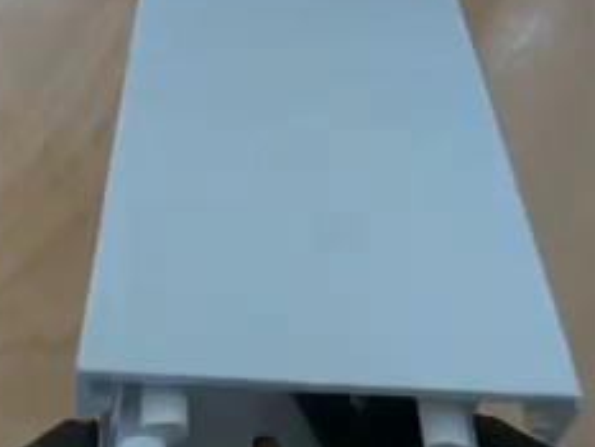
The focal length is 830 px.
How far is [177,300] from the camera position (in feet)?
0.303

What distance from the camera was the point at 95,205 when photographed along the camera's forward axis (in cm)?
16.2

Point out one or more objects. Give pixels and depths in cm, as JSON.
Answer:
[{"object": "lid", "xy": [323, 149], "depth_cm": 11.5}]

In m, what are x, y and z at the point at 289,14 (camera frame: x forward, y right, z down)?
(0.140, -0.002, -0.034)

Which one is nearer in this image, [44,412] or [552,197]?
[44,412]

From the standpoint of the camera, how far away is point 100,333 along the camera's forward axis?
3.44 inches

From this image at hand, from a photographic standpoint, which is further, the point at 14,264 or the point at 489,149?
the point at 14,264

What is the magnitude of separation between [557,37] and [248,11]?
0.123 metres

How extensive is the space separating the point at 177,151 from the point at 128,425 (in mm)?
40

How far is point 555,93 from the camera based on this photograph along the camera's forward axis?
0.213 meters

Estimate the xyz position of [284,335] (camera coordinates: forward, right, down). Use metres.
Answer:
(0.091, -0.002, 0.012)

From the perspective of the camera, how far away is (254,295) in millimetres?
94

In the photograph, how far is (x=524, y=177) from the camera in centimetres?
18.7

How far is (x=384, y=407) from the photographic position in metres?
0.106

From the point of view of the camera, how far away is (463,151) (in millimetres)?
120

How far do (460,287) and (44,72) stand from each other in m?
0.127

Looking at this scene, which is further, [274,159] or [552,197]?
[552,197]

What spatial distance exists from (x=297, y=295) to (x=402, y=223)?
0.063 feet
